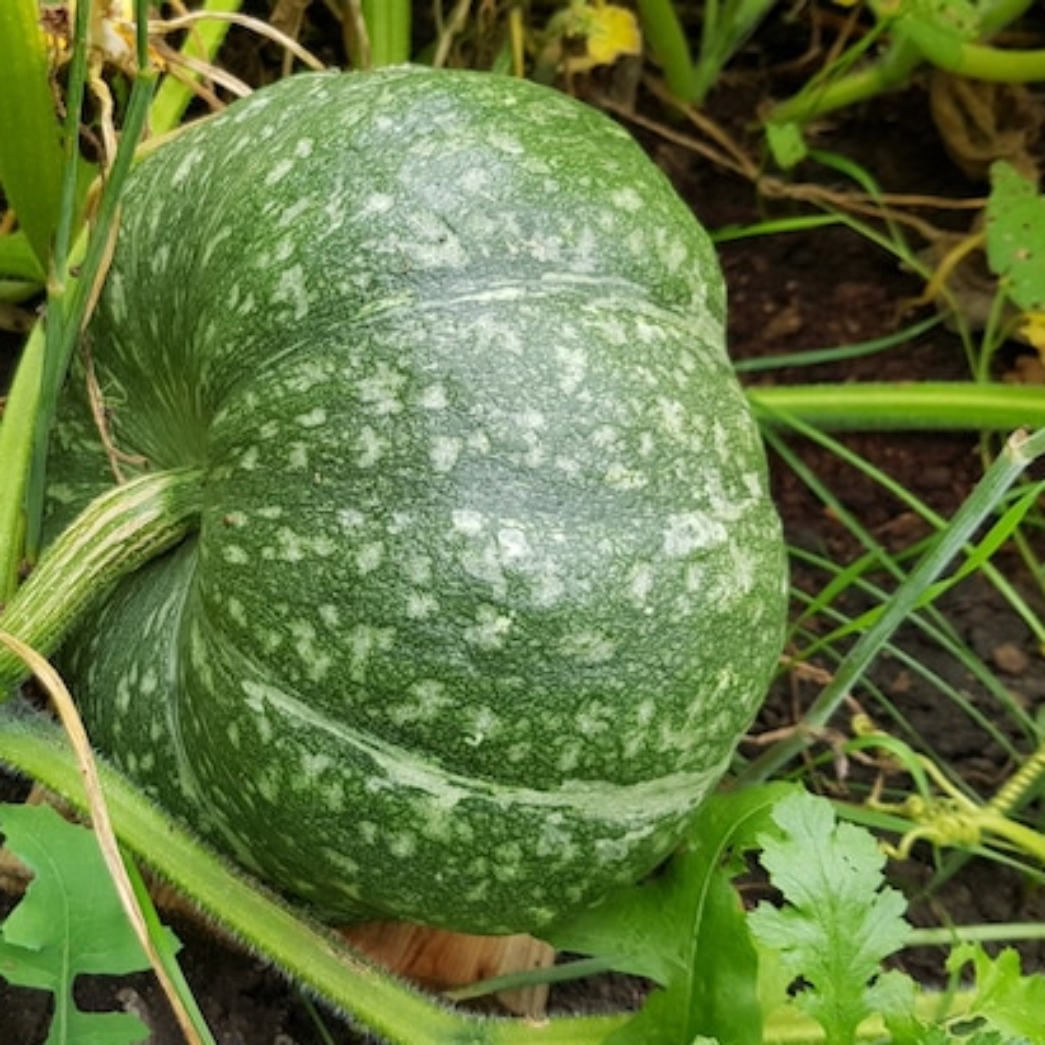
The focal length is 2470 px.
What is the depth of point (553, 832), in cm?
68.4
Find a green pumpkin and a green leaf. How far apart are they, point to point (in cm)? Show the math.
Green pumpkin: at (425, 497), depth: about 66.9 cm
Green leaf: at (67, 929), depth: about 62.2 cm
Difference across the image: about 14.1 cm
Depth difference = 66.9 - 62.2 = 4.7 cm
Straight-line distance = sqrt(difference across the image^2 + depth difference^2) = sqrt(14.1^2 + 4.7^2) = 14.9 cm
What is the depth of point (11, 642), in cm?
68.1
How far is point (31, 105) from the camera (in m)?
0.770
